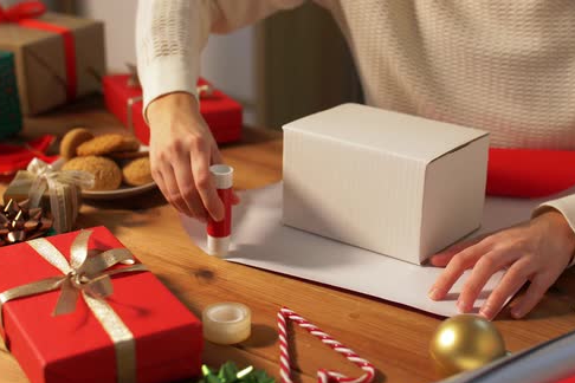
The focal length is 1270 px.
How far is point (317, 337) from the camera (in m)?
1.234
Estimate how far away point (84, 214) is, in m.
1.483
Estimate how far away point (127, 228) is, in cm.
144.8
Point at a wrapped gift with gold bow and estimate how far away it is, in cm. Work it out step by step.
Pixel: (50, 192)
Edges: (13, 179), (79, 201)
Size in the image = √((79 - 13)² + (201 - 179)²) = 70 px
True size ≈ 7.9 cm
Distance = focal length · true size / size in the image = 1270 · 7.9 / 70 = 143.3 cm
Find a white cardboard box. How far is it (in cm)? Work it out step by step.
Pixel: (385, 180)
Edges: (283, 168), (484, 192)
Size in the image = √((484 - 283)² + (192 - 168)²) = 202 px
True size ≈ 22.3 cm
Distance = focal length · true size / size in the image = 1270 · 22.3 / 202 = 140.2 cm
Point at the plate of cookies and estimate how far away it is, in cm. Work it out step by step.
Pixel: (108, 162)
Edges: (62, 142), (155, 183)
Size in the image = √((155 - 62)² + (183 - 142)²) = 102 px
True size ≈ 12.4 cm
Distance = focal length · true size / size in the image = 1270 · 12.4 / 102 = 154.4 cm
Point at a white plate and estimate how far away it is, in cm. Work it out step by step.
Pixel: (115, 192)
Edges: (52, 164), (155, 187)
Size in the image = √((155 - 52)² + (187 - 164)²) = 106 px
True size ≈ 12.5 cm
Distance = focal length · true size / size in the image = 1270 · 12.5 / 106 = 149.8 cm
